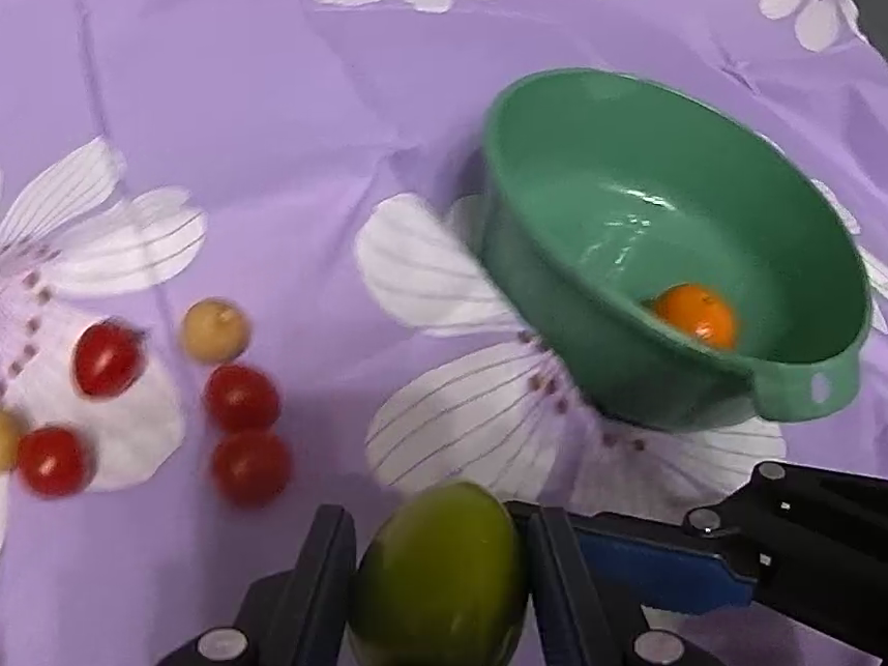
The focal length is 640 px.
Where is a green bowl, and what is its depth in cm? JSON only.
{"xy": [628, 193], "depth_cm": 36.3}
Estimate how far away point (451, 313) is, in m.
0.26
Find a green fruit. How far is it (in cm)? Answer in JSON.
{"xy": [438, 599], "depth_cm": 10.3}
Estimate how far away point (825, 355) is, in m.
0.25
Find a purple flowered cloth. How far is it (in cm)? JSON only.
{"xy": [30, 61], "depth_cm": 33.2}
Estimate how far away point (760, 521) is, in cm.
12.3
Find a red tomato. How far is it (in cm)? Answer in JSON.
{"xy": [248, 464], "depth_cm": 20.7}
